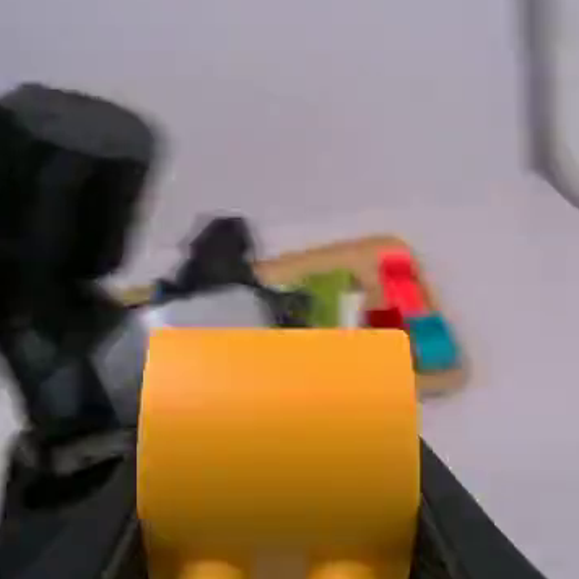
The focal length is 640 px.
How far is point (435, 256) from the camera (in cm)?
71.8
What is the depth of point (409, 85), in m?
0.765
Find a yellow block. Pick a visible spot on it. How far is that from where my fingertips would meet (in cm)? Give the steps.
Where the fingertips would meet: pixel (286, 473), depth ≈ 9.5 cm
Yellow block: pixel (277, 493), depth ≈ 7.2 cm
Ahead = object depth - fingertip depth = 7.2 - 9.5 = -2.3 cm
Right of the fingertips ≈ -0.1 cm
Down from the fingertips ≈ -0.6 cm
Total distance = sqrt(ahead^2 + right^2 + down^2) = sqrt((-2.3)^2 + (-0.1)^2 + (-0.6)^2) = 2.4 cm
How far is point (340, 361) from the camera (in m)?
0.081
